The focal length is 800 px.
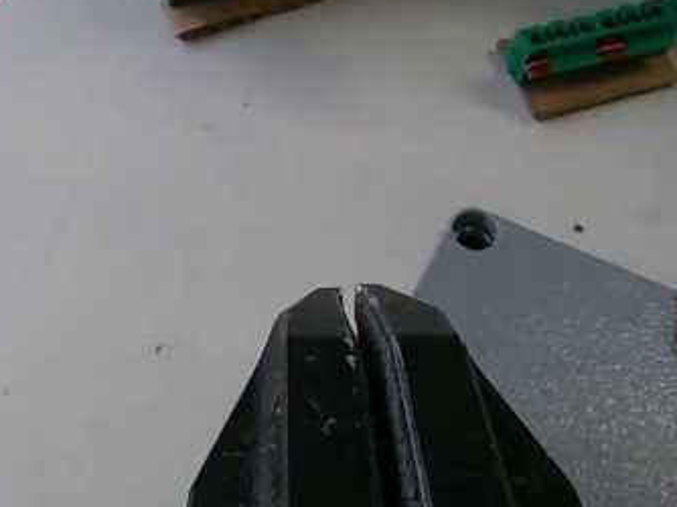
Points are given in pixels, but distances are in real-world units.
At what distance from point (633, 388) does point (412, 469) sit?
7.5cm

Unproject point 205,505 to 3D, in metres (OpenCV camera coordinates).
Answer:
(-0.011, 0.020, 0.064)

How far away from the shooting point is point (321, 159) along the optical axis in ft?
0.693

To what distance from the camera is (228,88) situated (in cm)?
22.1

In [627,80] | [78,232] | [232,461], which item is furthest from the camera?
[627,80]

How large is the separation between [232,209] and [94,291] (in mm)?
40

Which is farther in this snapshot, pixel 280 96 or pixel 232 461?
pixel 280 96

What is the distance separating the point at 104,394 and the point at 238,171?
0.222ft

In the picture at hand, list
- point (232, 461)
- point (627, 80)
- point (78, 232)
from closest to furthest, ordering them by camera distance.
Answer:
1. point (232, 461)
2. point (78, 232)
3. point (627, 80)

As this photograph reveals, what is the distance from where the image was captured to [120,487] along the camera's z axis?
0.540ft

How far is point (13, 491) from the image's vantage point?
0.534 feet

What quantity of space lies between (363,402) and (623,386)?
7.2 cm

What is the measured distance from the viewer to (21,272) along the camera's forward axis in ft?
0.621

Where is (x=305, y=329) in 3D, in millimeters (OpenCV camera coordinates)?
(-3, 8, 80)

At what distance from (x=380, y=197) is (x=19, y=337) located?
9.5 centimetres

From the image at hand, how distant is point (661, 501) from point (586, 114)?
128 millimetres

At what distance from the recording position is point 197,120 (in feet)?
0.706

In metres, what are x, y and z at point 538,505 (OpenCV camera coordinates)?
(0.016, 0.020, 0.066)

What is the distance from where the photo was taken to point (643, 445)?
125 mm

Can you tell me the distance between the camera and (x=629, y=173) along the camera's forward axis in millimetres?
213

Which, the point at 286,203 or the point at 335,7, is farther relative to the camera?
the point at 335,7

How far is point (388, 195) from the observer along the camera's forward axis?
0.207 metres

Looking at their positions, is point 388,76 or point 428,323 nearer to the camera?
point 428,323
